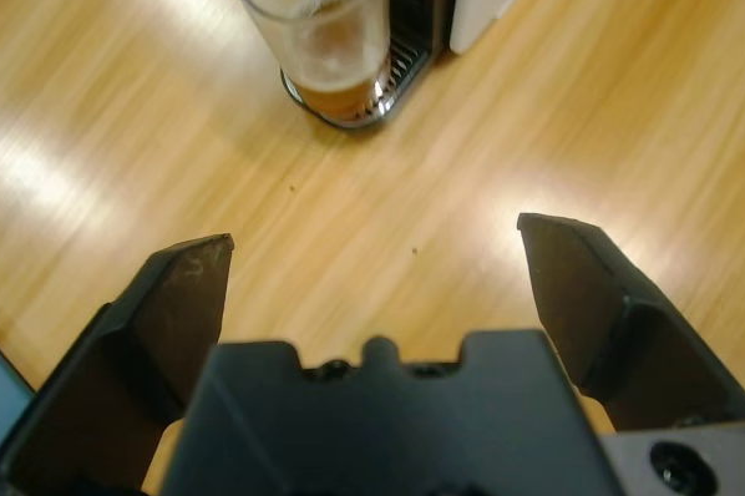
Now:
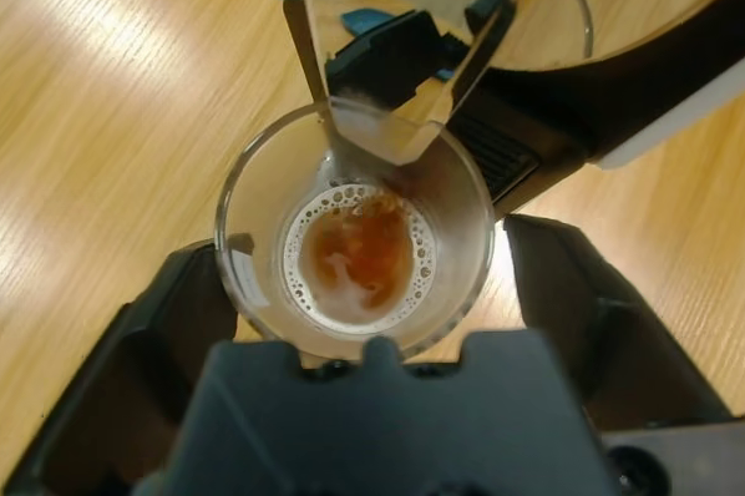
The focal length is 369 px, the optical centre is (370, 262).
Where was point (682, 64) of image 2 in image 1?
out of view
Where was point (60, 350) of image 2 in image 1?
[135, 134]
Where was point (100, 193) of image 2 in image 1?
[172, 33]
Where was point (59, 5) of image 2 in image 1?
out of view
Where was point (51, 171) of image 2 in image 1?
[142, 17]
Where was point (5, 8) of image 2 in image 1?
out of view
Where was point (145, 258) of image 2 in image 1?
[197, 77]
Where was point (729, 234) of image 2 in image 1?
[658, 86]
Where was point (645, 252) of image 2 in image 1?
[578, 94]
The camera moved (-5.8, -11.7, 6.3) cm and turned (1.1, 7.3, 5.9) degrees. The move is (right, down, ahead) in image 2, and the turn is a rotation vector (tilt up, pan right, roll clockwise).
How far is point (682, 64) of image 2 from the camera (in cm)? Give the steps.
Same point in image 1: out of view, so can't triangulate
Depth ≈ 6.0 cm
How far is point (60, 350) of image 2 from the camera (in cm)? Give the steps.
Same point in image 1: (135, 134)
Lens distortion: small
Without the rotation = (135, 134) rotated by (-1.1, -7.3, -5.9) degrees = (51, 159)
Shift in y = 159 - 350 = -191 px
Pixels from centre = 159 - 262 = -103 px
Depth = (focal length * move down - pixels from centre * move ahead) / shift = (369 * (-11.7) - (-103) * 6.3) / (-191) = (-4317.3 - (-648.9)) / (-191) = -3668.4 / (-191) = 19.2 cm
